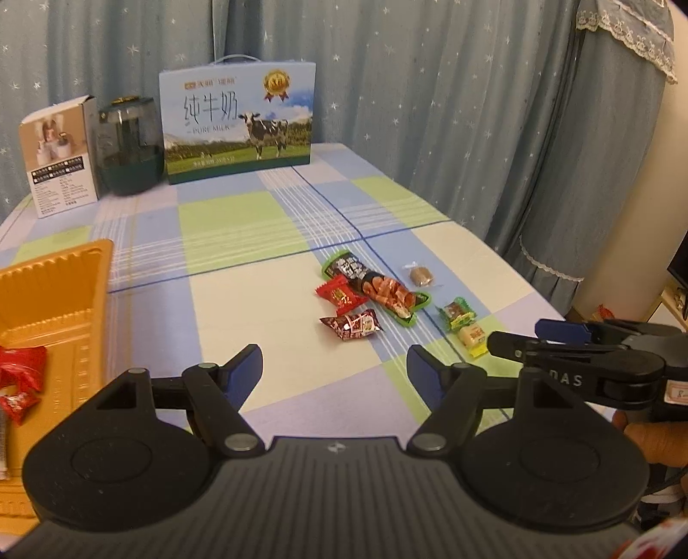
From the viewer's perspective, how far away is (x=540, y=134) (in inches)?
40.89

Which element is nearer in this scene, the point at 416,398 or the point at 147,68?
the point at 416,398

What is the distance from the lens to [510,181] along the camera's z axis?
121.1 centimetres

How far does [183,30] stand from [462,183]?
40.86 inches

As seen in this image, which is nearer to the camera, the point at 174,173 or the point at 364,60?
the point at 174,173

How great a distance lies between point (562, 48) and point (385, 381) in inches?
54.92

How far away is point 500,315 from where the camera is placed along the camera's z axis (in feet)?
1.076

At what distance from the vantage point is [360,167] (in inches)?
24.70

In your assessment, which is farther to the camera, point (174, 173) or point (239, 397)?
point (174, 173)

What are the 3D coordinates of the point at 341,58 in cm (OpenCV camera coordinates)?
(1.3, -52.9, 66.9)

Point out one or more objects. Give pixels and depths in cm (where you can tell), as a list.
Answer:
- orange tray [50,297]
- long green-edged packet [373,288]: 32.0 cm
- small white box [57,156]
- dark jar [129,149]: 43.1 cm
- brown square sweet [420,275]: 35.6 cm
- dark red candy [352,325]: 28.4 cm

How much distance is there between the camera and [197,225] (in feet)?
1.346

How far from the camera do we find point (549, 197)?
1.053 metres

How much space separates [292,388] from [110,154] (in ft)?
1.583

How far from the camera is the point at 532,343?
0.619ft

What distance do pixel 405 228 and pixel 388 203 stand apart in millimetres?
75

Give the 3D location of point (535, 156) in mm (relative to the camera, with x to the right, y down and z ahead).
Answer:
(844, -486, 1102)

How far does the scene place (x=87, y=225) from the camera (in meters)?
0.390
